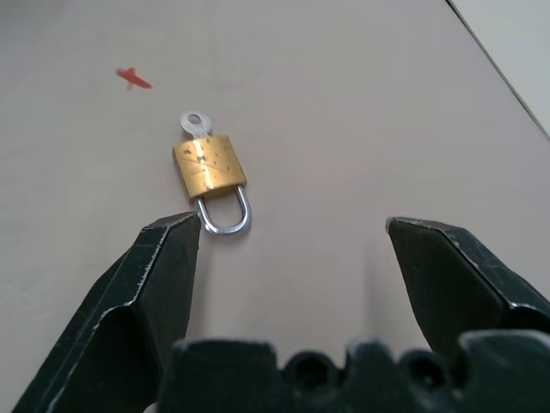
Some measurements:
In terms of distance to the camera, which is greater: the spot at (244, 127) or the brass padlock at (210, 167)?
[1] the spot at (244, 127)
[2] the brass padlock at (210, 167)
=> [1] the spot at (244, 127)
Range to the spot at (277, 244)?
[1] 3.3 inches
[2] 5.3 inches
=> [2] 5.3 inches
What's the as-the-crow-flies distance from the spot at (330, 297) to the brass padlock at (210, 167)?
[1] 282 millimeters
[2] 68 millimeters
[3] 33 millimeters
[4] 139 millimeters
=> [2] 68 millimeters
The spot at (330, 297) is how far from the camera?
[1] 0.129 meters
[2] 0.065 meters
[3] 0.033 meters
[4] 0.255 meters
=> [1] 0.129 meters
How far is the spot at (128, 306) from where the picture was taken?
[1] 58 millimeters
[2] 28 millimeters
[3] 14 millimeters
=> [1] 58 millimeters
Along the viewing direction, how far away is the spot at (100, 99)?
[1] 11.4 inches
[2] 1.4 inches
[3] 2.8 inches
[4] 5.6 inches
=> [4] 5.6 inches
